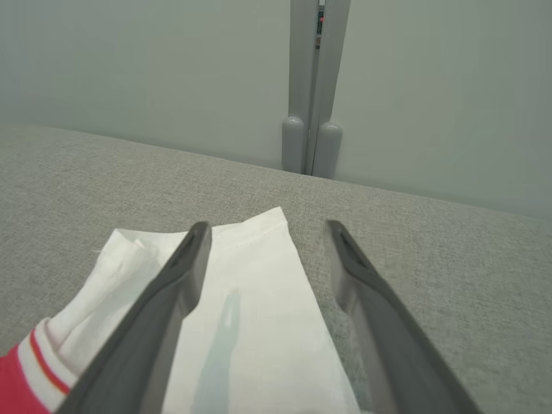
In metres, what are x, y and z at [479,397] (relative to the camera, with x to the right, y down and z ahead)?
(0.088, 0.082, 0.124)

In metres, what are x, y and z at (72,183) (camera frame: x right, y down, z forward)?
(-0.149, -0.017, 0.198)

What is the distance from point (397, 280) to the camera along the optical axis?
159 mm

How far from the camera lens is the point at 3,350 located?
12.1cm

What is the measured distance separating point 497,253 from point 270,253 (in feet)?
0.451

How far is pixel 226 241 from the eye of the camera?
168 mm

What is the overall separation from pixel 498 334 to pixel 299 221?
116mm

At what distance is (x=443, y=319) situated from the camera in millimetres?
147

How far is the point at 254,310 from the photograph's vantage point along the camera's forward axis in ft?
0.473

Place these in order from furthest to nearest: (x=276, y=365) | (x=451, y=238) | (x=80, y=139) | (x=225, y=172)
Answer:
(x=80, y=139)
(x=225, y=172)
(x=451, y=238)
(x=276, y=365)

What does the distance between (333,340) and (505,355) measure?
0.263 feet

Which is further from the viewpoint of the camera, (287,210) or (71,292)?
(287,210)

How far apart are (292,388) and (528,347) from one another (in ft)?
0.382

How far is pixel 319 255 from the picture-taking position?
16.7 cm

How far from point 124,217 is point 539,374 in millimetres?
235

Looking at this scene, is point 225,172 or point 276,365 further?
point 225,172

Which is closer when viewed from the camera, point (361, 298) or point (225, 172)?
point (361, 298)

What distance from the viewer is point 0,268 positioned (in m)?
0.147

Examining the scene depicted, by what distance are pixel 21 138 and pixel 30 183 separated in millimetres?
80

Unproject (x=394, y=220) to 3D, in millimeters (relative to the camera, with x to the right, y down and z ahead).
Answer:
(77, 9, 190)

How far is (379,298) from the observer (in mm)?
74

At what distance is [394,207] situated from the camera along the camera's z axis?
199mm

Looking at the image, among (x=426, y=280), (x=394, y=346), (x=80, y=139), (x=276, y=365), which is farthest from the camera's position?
(x=80, y=139)
